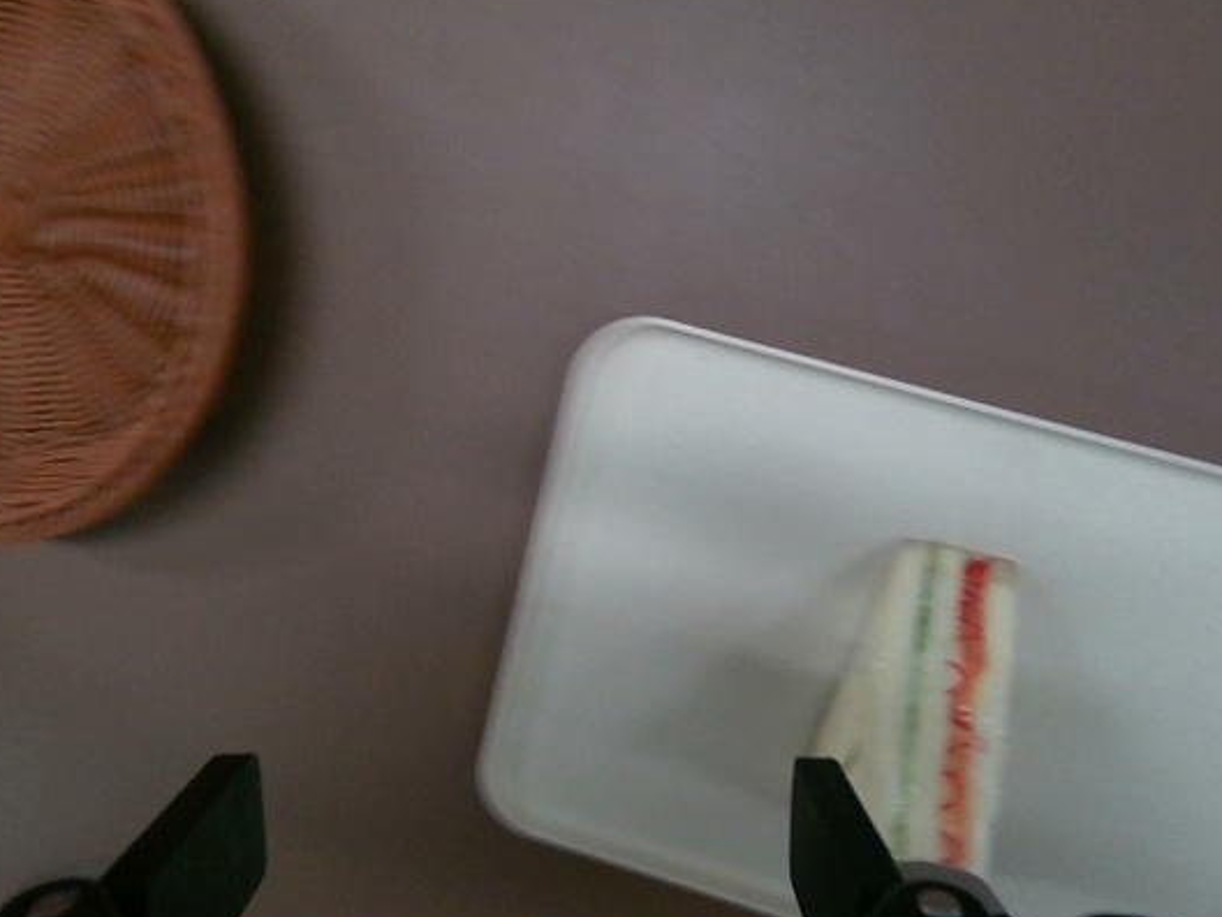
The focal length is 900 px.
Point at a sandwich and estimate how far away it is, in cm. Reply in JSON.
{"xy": [931, 688], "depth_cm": 35.2}
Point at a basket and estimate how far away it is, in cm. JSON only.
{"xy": [17, 216], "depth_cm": 42.5}
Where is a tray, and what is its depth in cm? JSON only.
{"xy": [711, 515], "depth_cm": 40.8}
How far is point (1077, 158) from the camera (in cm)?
35.3
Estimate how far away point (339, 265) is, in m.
0.414
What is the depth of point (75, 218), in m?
0.419
